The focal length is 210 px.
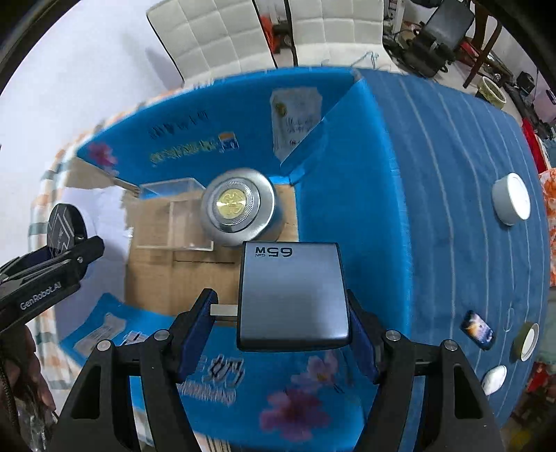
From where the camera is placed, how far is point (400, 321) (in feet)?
0.29

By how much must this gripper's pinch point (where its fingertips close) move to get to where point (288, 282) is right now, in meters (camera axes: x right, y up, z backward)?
(0.005, 0.016, 0.032)

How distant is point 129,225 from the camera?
0.800 feet

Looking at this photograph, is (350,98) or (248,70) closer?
(350,98)

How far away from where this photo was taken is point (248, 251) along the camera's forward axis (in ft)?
0.34

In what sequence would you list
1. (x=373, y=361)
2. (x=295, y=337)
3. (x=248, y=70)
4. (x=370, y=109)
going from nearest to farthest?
(x=373, y=361), (x=295, y=337), (x=370, y=109), (x=248, y=70)

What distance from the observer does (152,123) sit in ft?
0.51

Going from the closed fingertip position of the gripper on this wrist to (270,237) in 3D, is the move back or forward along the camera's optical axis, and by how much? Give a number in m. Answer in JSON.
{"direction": "forward", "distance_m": 0.061}

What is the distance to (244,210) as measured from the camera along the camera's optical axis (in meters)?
0.16

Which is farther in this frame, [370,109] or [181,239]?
[181,239]

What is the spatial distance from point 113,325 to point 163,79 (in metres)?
1.11

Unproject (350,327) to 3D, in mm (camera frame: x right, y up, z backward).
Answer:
(35, -42, -89)

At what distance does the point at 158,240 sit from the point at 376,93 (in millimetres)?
345

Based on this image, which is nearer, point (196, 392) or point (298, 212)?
point (196, 392)

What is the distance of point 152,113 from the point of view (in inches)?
5.76

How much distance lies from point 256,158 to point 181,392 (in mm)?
221

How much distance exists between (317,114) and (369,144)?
59mm

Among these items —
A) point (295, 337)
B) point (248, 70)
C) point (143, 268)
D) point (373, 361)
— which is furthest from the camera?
point (248, 70)

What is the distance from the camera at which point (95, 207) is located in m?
0.21

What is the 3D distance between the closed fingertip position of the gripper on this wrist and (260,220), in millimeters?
60

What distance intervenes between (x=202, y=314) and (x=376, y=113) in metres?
0.15

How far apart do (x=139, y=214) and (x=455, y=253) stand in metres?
0.40

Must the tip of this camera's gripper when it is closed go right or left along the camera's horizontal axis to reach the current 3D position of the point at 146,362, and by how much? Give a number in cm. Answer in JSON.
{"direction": "left", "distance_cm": 4.6}

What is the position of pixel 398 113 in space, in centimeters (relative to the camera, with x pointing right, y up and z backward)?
(16.0, 16.0, -21.0)

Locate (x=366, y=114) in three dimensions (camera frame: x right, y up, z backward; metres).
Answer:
(0.058, 0.078, -0.112)

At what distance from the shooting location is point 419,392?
0.16 m

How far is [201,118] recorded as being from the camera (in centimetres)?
15.6
